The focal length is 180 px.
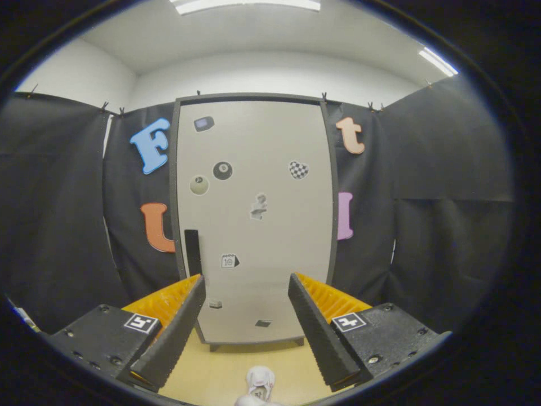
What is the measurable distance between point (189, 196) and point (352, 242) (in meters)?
1.043

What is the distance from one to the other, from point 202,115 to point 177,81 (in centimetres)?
130.1

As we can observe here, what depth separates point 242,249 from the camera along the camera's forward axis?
39.6 cm

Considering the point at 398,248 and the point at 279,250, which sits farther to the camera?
the point at 398,248

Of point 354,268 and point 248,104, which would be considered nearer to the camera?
point 248,104

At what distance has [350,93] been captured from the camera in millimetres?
1149

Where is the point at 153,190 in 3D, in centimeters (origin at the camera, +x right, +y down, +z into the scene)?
(-65.6, -8.7, 89.6)

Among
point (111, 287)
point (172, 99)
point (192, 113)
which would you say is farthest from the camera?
point (172, 99)

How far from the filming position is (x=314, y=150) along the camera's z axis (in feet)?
1.359

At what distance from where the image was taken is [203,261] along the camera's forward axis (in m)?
0.382

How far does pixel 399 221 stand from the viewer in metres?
0.962

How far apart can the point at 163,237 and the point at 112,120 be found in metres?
1.083

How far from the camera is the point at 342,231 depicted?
3.446 ft

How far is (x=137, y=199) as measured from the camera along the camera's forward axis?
0.885 m

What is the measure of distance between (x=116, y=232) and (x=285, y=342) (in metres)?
1.150

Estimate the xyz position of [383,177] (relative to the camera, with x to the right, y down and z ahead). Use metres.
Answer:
(0.728, -0.191, 1.012)

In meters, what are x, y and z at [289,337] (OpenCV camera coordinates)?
(0.087, 0.493, 0.443)

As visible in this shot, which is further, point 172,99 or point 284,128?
point 172,99

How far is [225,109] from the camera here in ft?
1.241

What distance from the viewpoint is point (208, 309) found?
15.45 inches

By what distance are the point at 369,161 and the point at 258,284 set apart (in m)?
1.059

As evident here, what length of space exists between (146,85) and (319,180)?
1767mm

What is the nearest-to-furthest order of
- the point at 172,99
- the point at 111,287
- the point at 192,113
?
the point at 192,113 < the point at 111,287 < the point at 172,99
